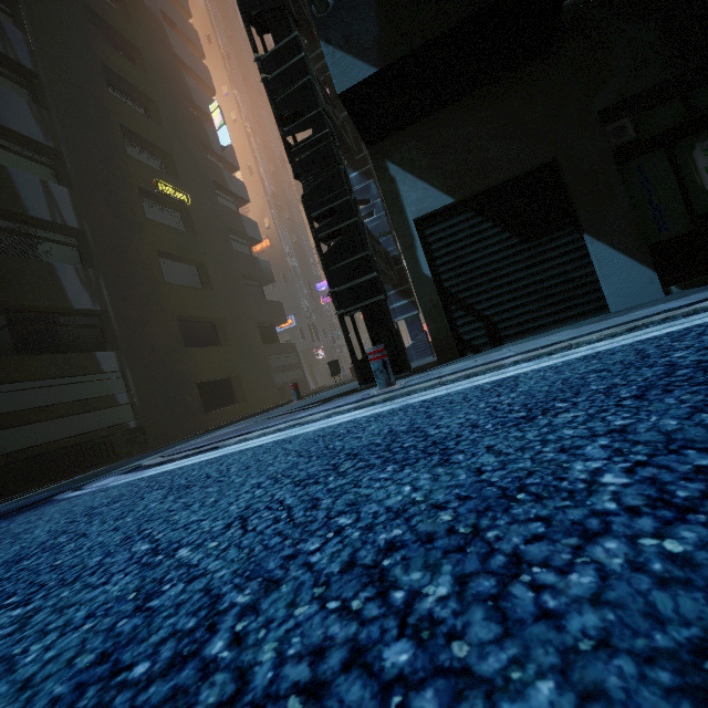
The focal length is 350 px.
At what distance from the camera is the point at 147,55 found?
19234 mm

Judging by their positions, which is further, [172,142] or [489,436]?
[172,142]

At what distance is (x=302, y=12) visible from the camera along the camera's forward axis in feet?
33.1

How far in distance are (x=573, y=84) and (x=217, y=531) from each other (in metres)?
7.17

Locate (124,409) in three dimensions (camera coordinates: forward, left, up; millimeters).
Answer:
(11883, 7705, -1875)

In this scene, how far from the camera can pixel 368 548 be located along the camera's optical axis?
799mm

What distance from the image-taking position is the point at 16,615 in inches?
42.1

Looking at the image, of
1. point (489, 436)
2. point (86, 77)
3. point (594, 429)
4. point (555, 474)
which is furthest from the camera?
point (86, 77)

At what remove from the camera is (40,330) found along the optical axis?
35.1 feet

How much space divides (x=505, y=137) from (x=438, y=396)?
498 centimetres

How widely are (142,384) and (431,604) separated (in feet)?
47.3

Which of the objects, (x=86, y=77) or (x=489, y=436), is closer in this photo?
(x=489, y=436)

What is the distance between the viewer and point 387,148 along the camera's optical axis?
6.15 meters

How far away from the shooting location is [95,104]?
48.5 feet

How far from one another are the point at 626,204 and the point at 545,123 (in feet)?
5.61

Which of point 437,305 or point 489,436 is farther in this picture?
point 437,305

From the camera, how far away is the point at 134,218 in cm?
1480

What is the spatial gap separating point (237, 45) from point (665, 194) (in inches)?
2173

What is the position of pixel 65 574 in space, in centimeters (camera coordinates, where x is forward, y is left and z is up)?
(131, 107, -82)

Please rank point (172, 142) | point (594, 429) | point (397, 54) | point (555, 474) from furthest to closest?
point (172, 142)
point (397, 54)
point (594, 429)
point (555, 474)

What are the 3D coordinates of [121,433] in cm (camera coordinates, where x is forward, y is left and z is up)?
(1138, 749, -254)

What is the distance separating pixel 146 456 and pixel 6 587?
292 inches

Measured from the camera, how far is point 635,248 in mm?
5129
